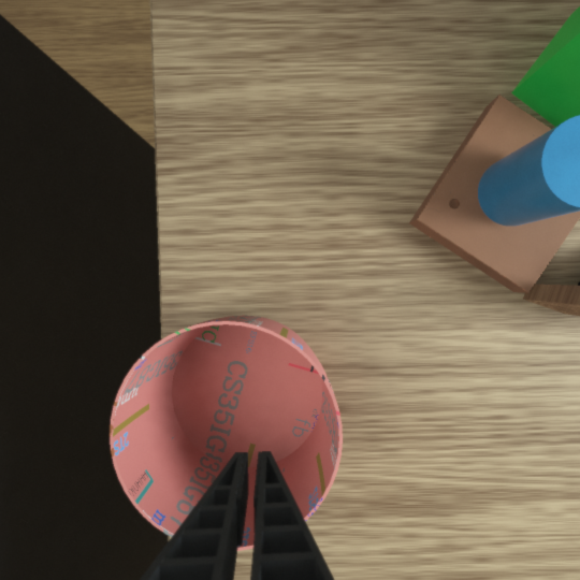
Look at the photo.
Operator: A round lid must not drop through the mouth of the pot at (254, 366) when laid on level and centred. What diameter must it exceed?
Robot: About 11.1 centimeters
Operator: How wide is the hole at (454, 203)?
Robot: About 0.6 centimeters
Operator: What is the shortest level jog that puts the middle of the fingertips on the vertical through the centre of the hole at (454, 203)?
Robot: About 16.0 centimeters
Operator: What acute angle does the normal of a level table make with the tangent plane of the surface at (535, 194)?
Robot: About 0°
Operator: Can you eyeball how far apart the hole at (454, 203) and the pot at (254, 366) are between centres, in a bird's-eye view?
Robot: About 18.1 centimeters
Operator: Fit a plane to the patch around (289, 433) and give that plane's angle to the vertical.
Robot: About 90°
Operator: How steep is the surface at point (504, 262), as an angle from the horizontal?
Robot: About 0°
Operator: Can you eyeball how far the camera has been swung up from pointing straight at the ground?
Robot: About 3°
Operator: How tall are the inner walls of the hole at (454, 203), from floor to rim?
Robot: About 0.3 centimeters
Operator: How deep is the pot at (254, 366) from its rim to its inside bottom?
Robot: About 7.0 centimeters
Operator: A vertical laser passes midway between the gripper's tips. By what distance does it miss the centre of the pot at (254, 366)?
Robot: About 2.2 centimeters
